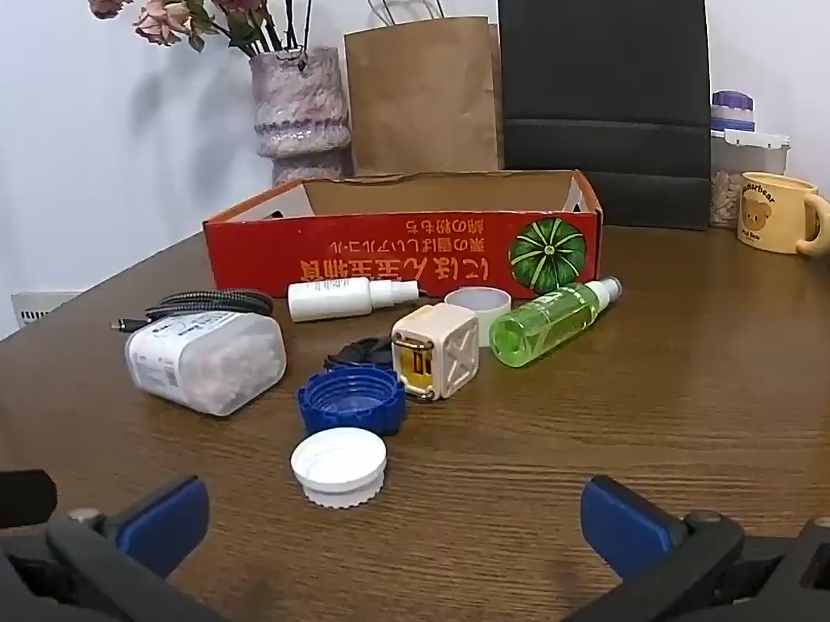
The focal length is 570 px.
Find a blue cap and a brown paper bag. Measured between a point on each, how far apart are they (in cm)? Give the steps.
Blue cap: pixel (341, 395), depth: about 29.6 cm
Brown paper bag: pixel (423, 100), depth: about 69.9 cm
Offset across the image: about 35.2 cm
Depth offset = 69.9 - 29.6 = 40.3 cm
Distance = sqrt(offset across the image^2 + depth offset^2) = sqrt(35.2^2 + 40.3^2) = 53.5 cm
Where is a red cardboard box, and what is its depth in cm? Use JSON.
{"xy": [521, 232], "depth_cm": 41.1}
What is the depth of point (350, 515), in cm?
23.2
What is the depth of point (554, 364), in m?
0.337
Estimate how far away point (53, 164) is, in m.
0.999
